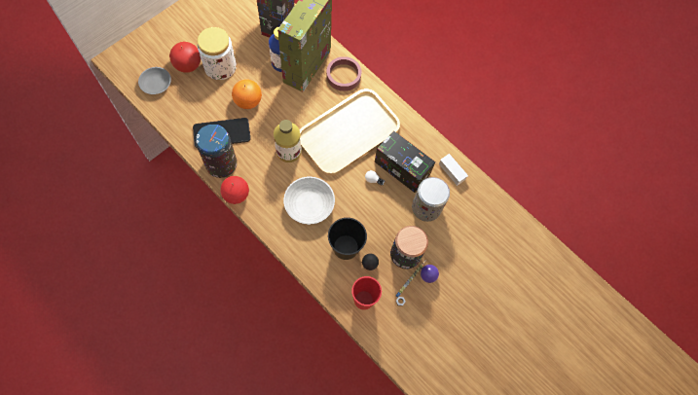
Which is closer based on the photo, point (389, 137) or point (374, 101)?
point (389, 137)

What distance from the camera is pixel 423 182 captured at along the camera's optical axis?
1377mm

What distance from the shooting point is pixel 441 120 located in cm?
228.0

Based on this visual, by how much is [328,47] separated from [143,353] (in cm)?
113.8

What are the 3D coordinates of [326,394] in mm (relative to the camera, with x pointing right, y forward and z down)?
(-71, 1891, 629)

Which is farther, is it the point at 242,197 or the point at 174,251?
the point at 174,251

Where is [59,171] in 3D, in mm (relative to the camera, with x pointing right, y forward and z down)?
(-1040, 2132, -93)

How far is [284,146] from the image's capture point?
1417 millimetres

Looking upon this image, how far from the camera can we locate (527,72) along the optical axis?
2.378 meters

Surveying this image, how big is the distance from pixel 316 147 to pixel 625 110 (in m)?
1.438

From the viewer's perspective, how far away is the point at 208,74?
1565 millimetres

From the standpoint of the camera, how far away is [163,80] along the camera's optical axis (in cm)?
156.9

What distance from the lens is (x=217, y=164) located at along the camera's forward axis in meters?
1.401

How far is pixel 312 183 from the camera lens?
146.4 centimetres

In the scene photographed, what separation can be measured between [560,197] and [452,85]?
1.956 ft

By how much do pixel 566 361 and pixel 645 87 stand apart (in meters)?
1.483

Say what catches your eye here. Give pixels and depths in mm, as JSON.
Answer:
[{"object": "can", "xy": [430, 198], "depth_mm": 1362}, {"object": "jar", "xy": [216, 53], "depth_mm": 1475}, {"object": "block", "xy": [453, 169], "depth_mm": 1484}]
